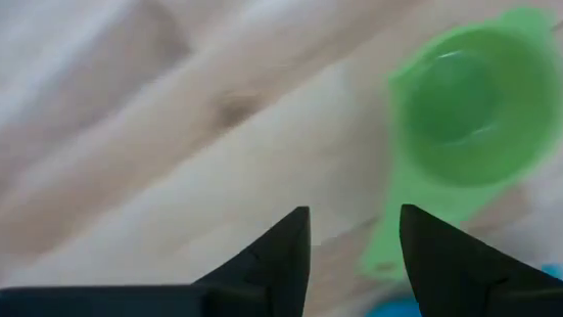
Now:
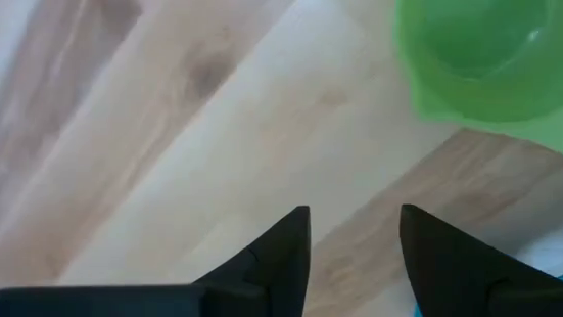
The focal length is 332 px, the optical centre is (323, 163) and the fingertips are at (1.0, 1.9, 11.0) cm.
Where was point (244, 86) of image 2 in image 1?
[261, 127]
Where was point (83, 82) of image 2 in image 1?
[127, 94]
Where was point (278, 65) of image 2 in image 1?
[291, 118]
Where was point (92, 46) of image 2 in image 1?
[143, 68]
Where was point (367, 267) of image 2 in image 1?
[326, 286]
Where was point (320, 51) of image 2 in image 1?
[325, 114]
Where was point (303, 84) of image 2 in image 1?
[307, 135]
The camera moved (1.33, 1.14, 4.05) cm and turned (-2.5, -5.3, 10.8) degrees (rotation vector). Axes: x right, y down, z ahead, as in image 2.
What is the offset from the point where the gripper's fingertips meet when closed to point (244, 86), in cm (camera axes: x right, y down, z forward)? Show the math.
In image 1: (261, 127)
Lens distortion: small
With the camera's turn undone = (261, 127) rotated by (2.5, 5.3, -10.8) degrees = (285, 122)
Disparity in x = 285 - 244 = 41 px
Pixels from centre = 285 - 323 = -38 px
Depth = (focal length * move right - pixels from centre * move ahead) / disparity = (332 * 1.33 - (-38) * 4.05) / 41 = (441.56 - (-153.9)) / 41 = 595.46 / 41 = 14.5 cm
Right of the camera = (x - centre x) * depth / focal length = (244 - 323) * 14.5 / 332 = -3.5 cm
Down from the camera = (y - centre y) * depth / focal length = (86 - 163) * 14.5 / 332 = -3.4 cm
From the fingertips = (right, down, depth) - fingertips = (-3.5, -3.4, 14.5) - (1.0, 1.9, 11.0) = (-4.5, -5.3, 3.5) cm
Would the fingertips close on that exact spot? no
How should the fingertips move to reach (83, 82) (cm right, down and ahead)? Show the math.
In image 1: (127, 94)
Lens distortion: small
With the camera's turn undone = (127, 94) rotated by (2.5, 5.3, -10.8) degrees = (155, 116)
Disparity in x = 155 - 83 = 72 px
Pixels from centre = 155 - 323 = -168 px
Depth = (focal length * move right - pixels from centre * move ahead) / disparity = (332 * 1.33 - (-168) * 4.05) / 72 = (441.56 - (-680.4)) / 72 = 1121.96 / 72 = 15.6 cm
Right of the camera ≈ -11.5 cm
Down from the camera ≈ -3.9 cm
From the fingertips = (right, down, depth) - fingertips = (-11.5, -3.9, 15.6) - (1.0, 1.9, 11.0) = (-12.5, -5.8, 4.6) cm
Would the fingertips close on that exact spot? no
